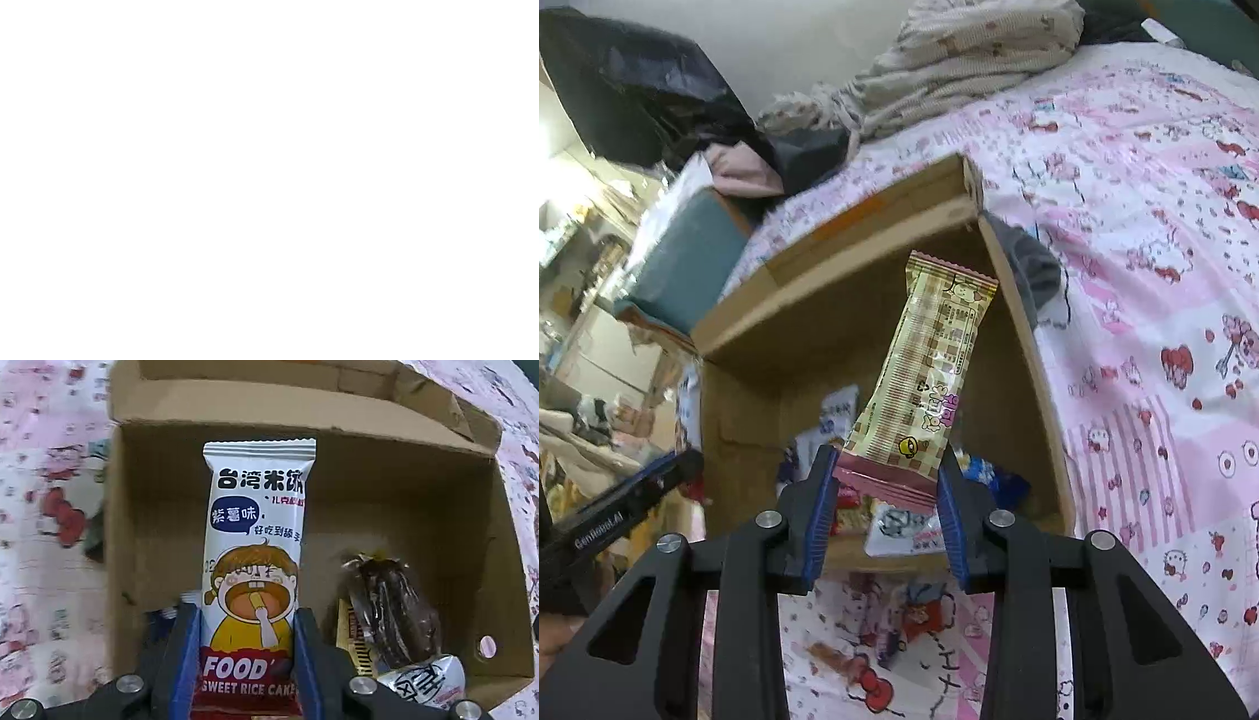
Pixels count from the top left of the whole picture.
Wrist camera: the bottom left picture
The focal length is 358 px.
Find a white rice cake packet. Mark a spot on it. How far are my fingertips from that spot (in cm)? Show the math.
Where the fingertips would meet: at (243, 619), depth ≈ 13.1 cm
White rice cake packet: at (257, 556), depth ≈ 12.0 cm
Forward = object depth - fingertip depth = 12.0 - 13.1 = -1.1 cm
Right of the fingertips ≈ 0.5 cm
Down from the fingertips ≈ -2.5 cm
Total distance = √(forward² + right² + down²) = √((-1.1)² + 0.5² + (-2.5)²) = 2.8 cm
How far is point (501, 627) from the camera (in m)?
0.224
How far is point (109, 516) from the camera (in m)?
0.158
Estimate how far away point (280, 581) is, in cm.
11.7
